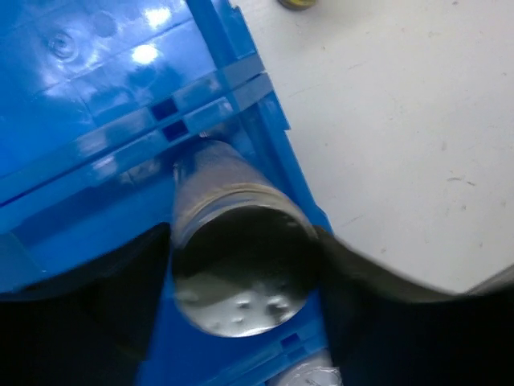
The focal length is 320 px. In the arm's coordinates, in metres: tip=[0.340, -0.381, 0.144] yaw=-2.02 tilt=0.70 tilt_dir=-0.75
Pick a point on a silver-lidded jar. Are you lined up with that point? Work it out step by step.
Silver-lidded jar: at (242, 237)
Spot straight below the gripper: (239, 231)
Gap right in the picture ~ -0.007 m
Gap up in the picture ~ 0.011 m
Picture right, in the arm's axes = (cos(yaw), sin(yaw)) = (cos(-2.02), sin(-2.02)) = (-0.434, -0.901)
Picture up, in the arm's axes = (-sin(yaw), cos(yaw)) = (0.901, -0.434)
Move = gap right * picture right + gap up * picture up = -0.007 * (-0.434, -0.901) + 0.011 * (0.901, -0.434) = (0.013, 0.002) m
New position = tip + move = (0.340, -0.381) + (0.013, 0.002) = (0.353, -0.379) m
Length of the move = sqrt(0.013**2 + 0.002**2) = 0.013 m
Lined up (within 0.02 m)? 0.013 < 0.02, so yes
